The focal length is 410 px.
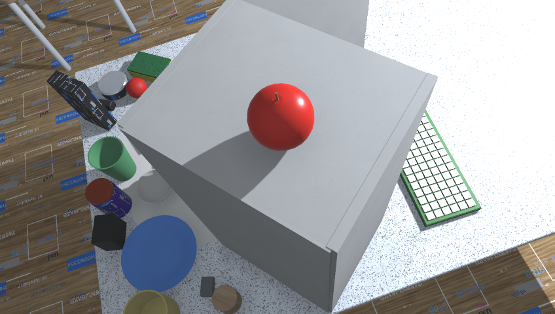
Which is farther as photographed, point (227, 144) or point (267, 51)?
point (267, 51)

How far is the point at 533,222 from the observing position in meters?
0.877

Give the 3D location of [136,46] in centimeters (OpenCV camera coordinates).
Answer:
(-72.3, -56.9, 208.0)

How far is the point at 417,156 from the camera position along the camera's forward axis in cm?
96.1

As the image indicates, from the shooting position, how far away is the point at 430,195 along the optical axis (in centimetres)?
91.2

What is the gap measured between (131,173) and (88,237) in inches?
30.84

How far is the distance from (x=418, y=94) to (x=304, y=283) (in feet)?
1.217

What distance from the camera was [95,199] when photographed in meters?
0.894

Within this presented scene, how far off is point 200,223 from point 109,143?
30.0 centimetres

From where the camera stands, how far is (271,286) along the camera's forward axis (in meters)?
0.877

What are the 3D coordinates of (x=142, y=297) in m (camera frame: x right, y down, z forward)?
(-0.282, 0.293, 0.847)

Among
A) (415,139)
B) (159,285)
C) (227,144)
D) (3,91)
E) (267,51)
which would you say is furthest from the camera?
(3,91)

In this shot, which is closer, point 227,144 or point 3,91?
point 227,144

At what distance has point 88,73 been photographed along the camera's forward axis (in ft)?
3.972

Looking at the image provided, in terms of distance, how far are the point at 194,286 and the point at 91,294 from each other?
85.2 cm

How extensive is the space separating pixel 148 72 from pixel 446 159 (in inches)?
32.23

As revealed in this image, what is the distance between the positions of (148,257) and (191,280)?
11.9cm

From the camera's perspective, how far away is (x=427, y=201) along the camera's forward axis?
2.975 feet

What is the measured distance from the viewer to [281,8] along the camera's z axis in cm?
62.0

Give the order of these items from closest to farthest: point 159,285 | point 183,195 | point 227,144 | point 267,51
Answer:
point 227,144, point 267,51, point 183,195, point 159,285

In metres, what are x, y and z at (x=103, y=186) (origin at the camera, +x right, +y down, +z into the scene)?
(-0.390, 0.065, 0.907)

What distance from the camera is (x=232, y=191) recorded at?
415 millimetres
